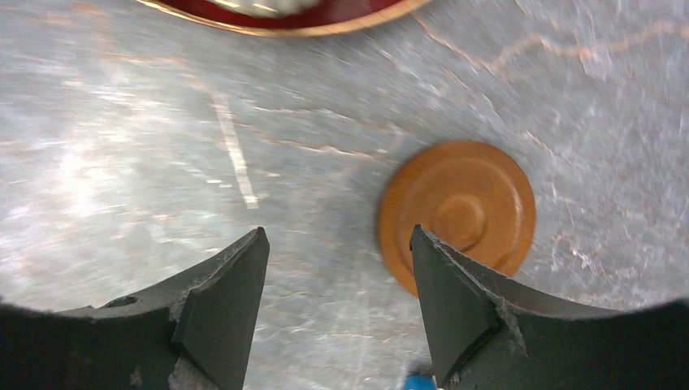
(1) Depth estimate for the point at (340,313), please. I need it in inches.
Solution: 9.2 inches from the camera.
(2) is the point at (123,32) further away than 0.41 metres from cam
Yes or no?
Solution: No
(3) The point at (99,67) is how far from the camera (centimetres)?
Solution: 18.9 centimetres.
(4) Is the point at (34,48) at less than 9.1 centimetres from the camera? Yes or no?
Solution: No
